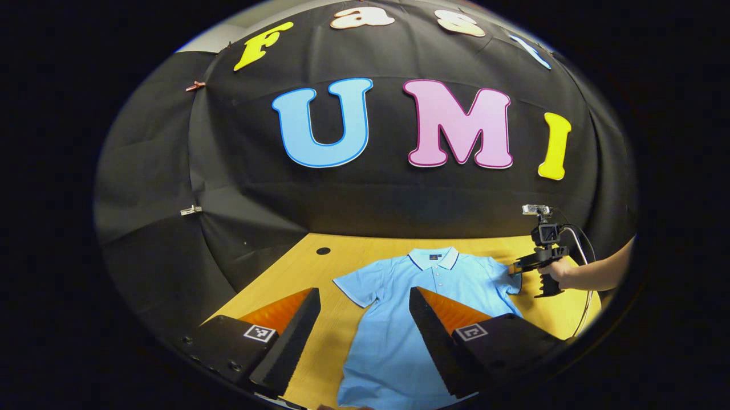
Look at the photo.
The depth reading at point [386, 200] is 59.0 cm.
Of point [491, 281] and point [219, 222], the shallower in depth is point [491, 281].
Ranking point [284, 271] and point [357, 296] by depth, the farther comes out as point [284, 271].
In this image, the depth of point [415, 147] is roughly 48.9 cm.
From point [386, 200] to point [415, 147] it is 20.9 cm.
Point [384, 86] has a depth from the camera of 42.0 cm.
